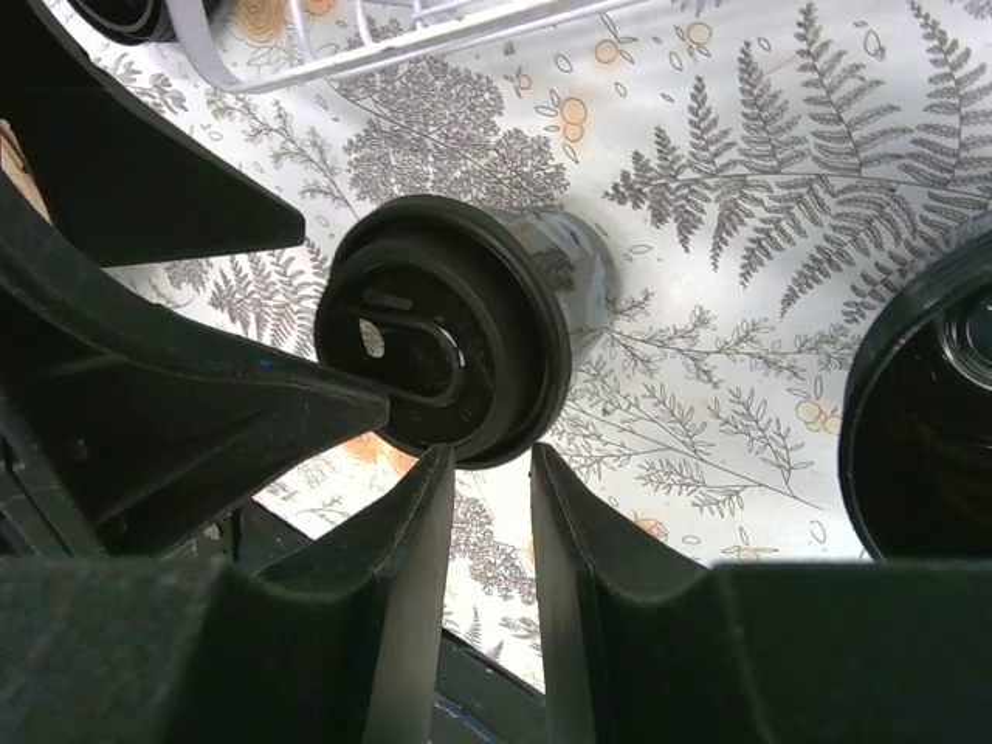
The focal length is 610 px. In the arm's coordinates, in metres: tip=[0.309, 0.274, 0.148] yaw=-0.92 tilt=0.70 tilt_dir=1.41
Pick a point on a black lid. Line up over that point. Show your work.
Black lid: at (425, 316)
Going straight down, the gripper lands at: (554, 404)
Error right in the image ~ -0.037 m
Error up in the image ~ 0.024 m
Image right, in the arm's axes = (cos(yaw), sin(yaw)) = (cos(-0.92), sin(-0.92)) = (0.606, -0.796)
Image up, in the arm's axes = (-sin(yaw), cos(yaw)) = (0.796, 0.606)
Move = error right * image right + error up * image up = -0.037 * (0.606, -0.796) + 0.024 * (0.796, 0.606) = (-0.003, 0.044) m
Target = tip + move = (0.309, 0.274) + (-0.003, 0.044) = (0.306, 0.318) m
Length of the move = sqrt((-0.003)**2 + 0.044**2) = 0.044 m
Lined up to begin with (within 0.02 m)? 0.044 >= 0.02, so no
